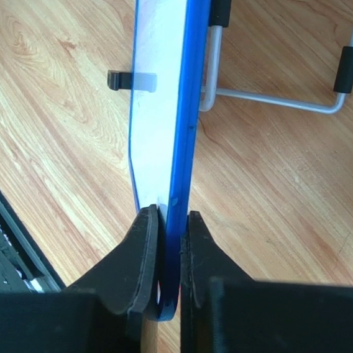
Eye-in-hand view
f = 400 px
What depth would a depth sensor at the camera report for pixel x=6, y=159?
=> 17.7 inches from the camera.
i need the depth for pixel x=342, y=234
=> Its depth is about 10.5 inches.
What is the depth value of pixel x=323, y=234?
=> It's about 10.8 inches away.
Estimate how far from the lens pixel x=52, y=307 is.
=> That's 1.3 inches.
